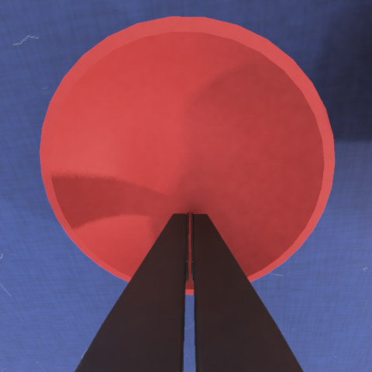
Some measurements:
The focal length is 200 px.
- I'm checking: the surface at column 353, row 37 further than 44 mm from the camera? Answer yes or no.
- Yes.
- Is the distance from the camera to the surface at column 45, row 88 greater than the distance to the surface at column 84, row 275? Answer yes or no.
- No.
- Camera distance of the surface at column 58, row 12?
- About 70 mm.
- Work out how far the bowl @ column 187, row 144 is from the camera's viewpoint.
- About 82 mm.
- Tell me the distance from the camera to the surface at column 55, row 85.
- About 79 mm.
- Where along the depth axis is the surface at column 104, row 14, counting from the camera?
- About 70 mm.
